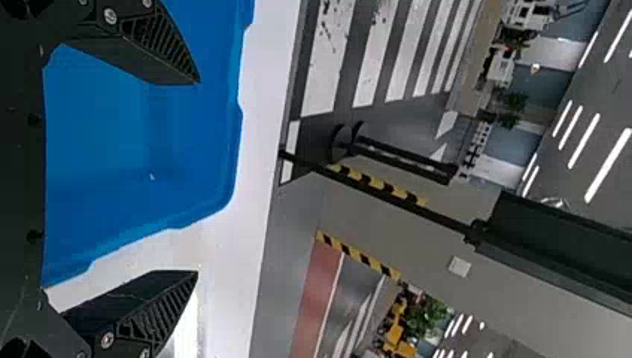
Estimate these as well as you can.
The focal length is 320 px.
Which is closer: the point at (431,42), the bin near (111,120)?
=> the bin near (111,120)
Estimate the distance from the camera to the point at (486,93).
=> around 7.72 metres
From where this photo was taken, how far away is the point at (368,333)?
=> around 7.93 metres
